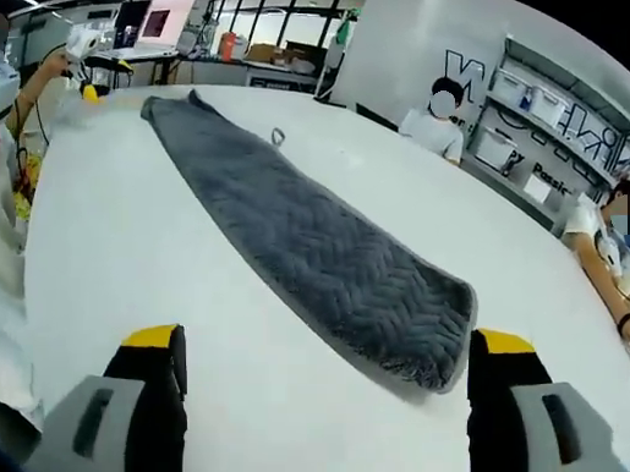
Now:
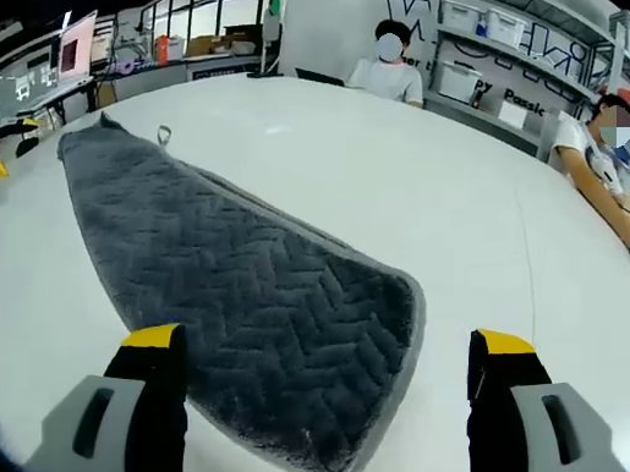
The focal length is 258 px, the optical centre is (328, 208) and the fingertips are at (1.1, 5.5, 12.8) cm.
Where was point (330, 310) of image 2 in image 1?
[421, 295]
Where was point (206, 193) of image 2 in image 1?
[322, 197]
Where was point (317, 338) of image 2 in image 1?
[417, 309]
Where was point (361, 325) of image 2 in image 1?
[440, 307]
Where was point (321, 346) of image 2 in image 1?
[419, 314]
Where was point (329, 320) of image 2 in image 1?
[422, 301]
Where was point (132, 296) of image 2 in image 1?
[280, 258]
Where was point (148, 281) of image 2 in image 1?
[293, 250]
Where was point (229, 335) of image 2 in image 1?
[365, 298]
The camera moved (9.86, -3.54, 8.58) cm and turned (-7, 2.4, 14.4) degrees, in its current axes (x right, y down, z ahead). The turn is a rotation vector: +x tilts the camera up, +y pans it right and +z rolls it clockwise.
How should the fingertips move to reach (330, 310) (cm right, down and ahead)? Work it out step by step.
In image 1: (421, 295)
Lens distortion: too large to triangulate
Estimated depth: about 16.4 cm
Right of the camera: about 0.1 cm
Down from the camera: about 6.9 cm
From the fingertips = (right, down, depth) - fingertips = (0.1, 6.9, 16.4) - (1.1, 5.5, 12.8) = (-1.0, 1.4, 3.6) cm
Between the fingers? no
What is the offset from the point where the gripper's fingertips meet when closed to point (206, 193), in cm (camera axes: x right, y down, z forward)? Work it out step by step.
In image 1: (322, 197)
Lens distortion: too large to triangulate
Estimated depth: about 24.7 cm
Right of the camera: about -12.8 cm
Down from the camera: about -1.5 cm
From the fingertips = (right, down, depth) - fingertips = (-12.8, -1.5, 24.7) - (1.1, 5.5, 12.8) = (-13.9, -7.0, 11.9) cm
Between the fingers? no
